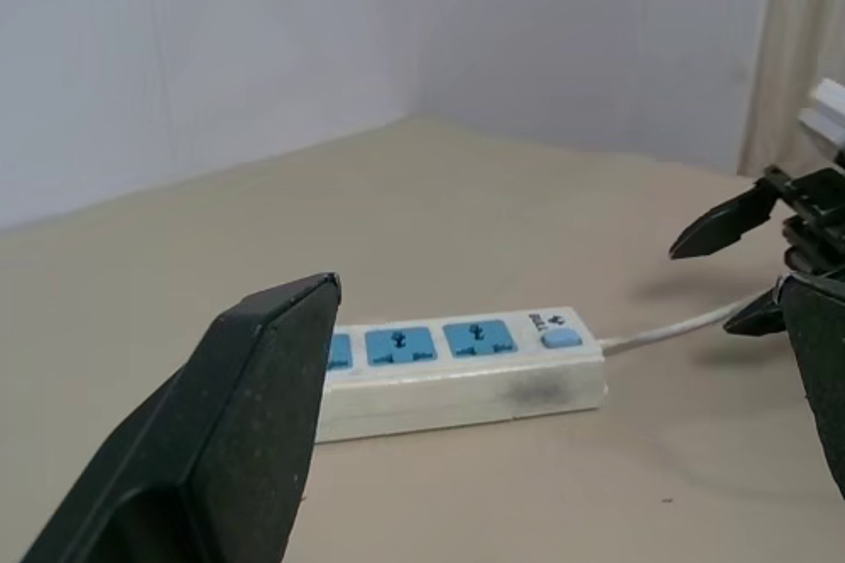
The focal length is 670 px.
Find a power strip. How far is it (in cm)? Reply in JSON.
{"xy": [450, 371], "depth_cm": 32.2}
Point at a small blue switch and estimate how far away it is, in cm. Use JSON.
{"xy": [563, 337], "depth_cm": 34.8}
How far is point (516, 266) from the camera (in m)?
0.52
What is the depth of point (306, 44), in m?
0.78
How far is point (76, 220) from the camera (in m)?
0.57
